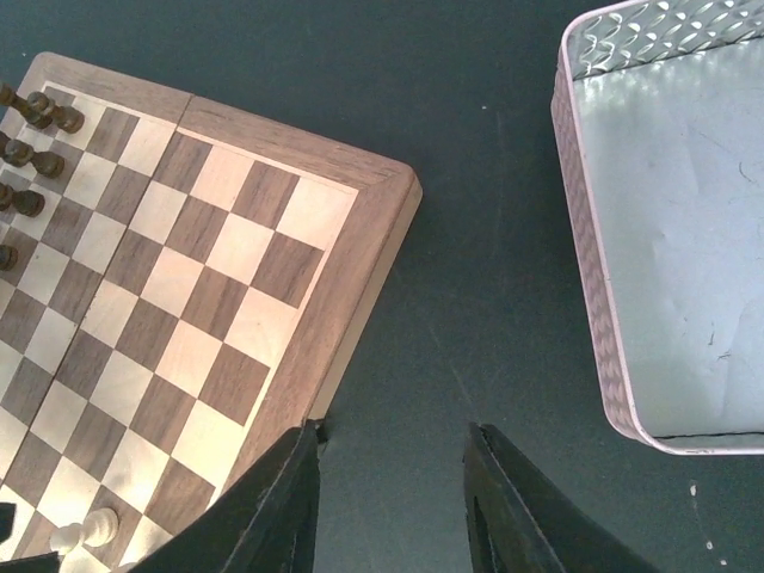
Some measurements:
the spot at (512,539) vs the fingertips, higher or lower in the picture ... lower
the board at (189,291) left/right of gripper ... left
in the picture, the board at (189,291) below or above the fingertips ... above
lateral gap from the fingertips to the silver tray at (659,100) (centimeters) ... right by 13
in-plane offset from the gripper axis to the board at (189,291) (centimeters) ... left by 10, then down by 4
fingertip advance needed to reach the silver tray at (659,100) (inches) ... 6
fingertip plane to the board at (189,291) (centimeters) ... 14
